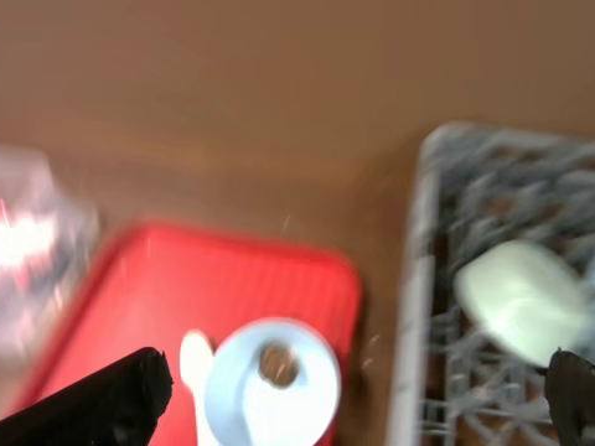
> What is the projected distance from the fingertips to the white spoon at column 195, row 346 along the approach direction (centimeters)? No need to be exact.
That'd be 24 cm.
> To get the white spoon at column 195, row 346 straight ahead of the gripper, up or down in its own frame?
You'd move down.
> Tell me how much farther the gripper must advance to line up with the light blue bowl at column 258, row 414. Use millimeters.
Looks like 195 mm.
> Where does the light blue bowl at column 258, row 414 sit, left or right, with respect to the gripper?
Looks like left.
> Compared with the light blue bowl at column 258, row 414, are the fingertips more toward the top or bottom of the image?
The fingertips are nearer the top of the image than the light blue bowl at column 258, row 414.
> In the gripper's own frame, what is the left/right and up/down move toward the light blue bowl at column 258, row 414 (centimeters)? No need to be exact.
Shift 9 cm left and 25 cm down.
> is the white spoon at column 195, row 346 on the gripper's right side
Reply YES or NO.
NO
